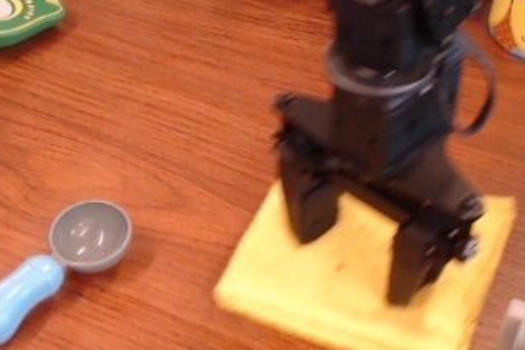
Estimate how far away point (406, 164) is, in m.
0.399
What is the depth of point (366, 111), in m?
0.382
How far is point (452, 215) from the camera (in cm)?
39.4
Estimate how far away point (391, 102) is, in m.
0.371
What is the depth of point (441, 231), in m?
0.395
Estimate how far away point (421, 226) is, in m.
0.394
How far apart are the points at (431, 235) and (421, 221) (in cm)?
0.8
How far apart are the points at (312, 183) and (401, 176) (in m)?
0.055
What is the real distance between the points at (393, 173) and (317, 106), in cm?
5.0
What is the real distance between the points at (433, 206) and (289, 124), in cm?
7.7
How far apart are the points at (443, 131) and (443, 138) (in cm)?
0.4
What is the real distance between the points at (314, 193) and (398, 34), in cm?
11.1
